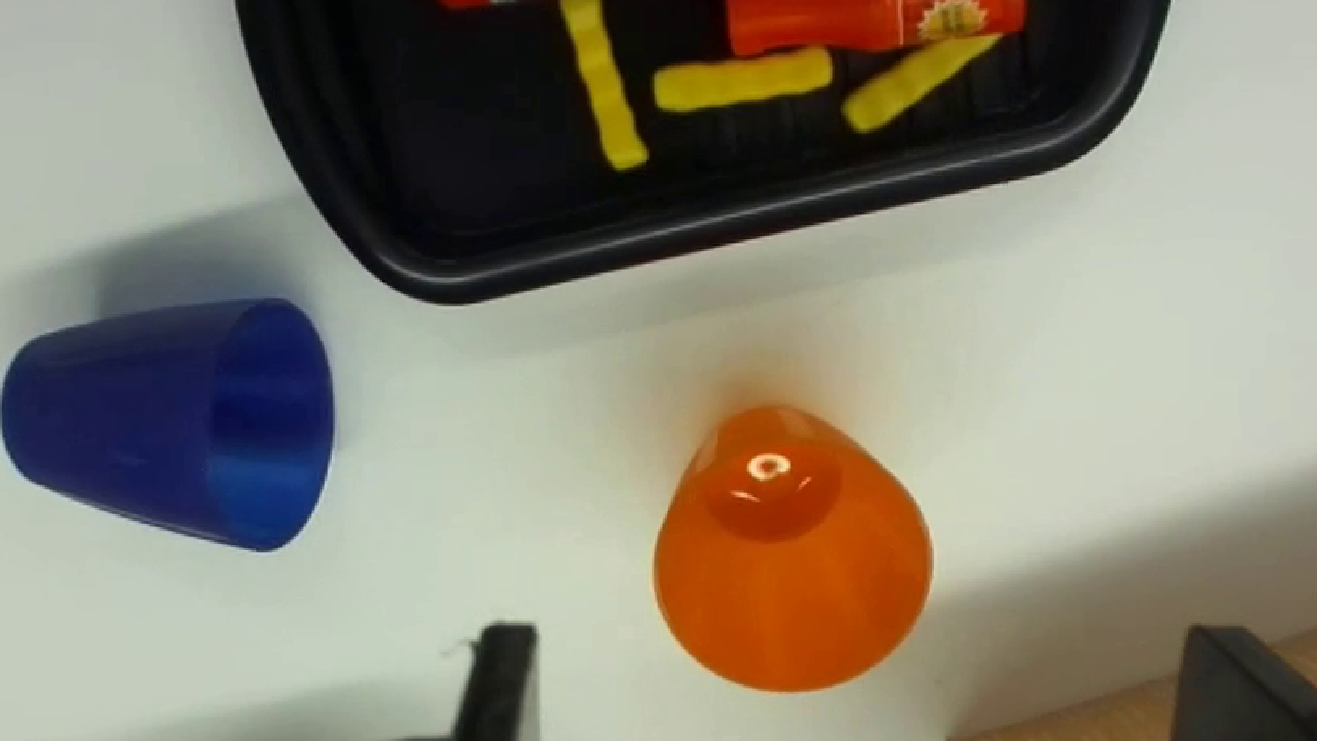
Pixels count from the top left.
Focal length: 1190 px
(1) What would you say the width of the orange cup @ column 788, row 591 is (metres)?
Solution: about 0.080 metres
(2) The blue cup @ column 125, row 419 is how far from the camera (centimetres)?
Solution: about 34.2 centimetres
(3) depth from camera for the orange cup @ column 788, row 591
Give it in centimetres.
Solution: about 35.3 centimetres
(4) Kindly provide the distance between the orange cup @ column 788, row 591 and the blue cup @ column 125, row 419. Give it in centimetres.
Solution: about 19.9 centimetres
